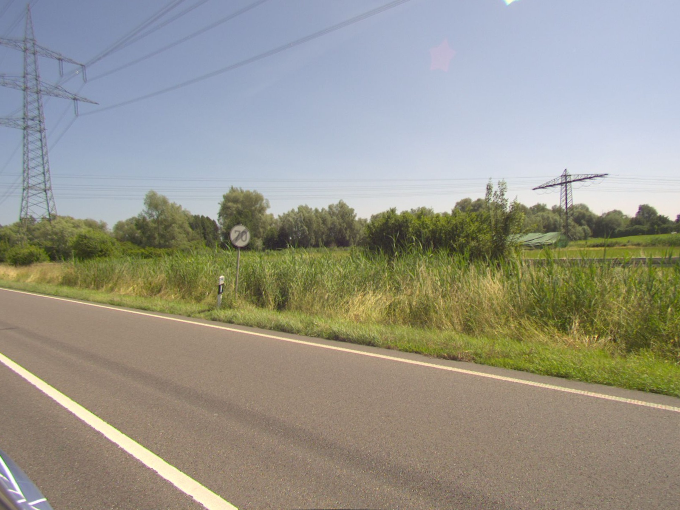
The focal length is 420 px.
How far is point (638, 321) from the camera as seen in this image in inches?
264

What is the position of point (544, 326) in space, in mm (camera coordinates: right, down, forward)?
(3731, 1267, 7739)

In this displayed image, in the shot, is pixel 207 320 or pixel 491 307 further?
pixel 207 320

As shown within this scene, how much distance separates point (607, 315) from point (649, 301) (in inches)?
26.6

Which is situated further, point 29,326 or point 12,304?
point 12,304

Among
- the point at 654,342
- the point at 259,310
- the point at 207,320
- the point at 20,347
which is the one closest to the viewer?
the point at 654,342

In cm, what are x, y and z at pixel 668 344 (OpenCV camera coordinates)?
(480, 127, 621)

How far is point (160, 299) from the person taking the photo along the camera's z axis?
16.2 m

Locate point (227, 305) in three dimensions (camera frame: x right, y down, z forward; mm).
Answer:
(-2989, 1308, 11257)

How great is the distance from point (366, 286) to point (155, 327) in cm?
551

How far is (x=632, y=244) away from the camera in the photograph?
77.7 meters

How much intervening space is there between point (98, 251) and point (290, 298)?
37.9 m

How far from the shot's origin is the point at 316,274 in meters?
11.7

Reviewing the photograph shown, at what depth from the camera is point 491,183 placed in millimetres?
16281

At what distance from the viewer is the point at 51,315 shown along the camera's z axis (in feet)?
39.3

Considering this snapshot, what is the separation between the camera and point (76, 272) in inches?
929

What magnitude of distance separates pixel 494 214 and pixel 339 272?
297 inches

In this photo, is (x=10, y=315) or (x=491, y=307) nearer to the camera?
(x=491, y=307)

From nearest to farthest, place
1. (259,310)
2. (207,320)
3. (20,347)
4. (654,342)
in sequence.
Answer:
(654,342), (20,347), (207,320), (259,310)

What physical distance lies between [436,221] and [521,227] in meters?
3.34

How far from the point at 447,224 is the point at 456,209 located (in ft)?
2.53

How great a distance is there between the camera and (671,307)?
21.2 ft

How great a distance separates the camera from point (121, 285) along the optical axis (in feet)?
62.8
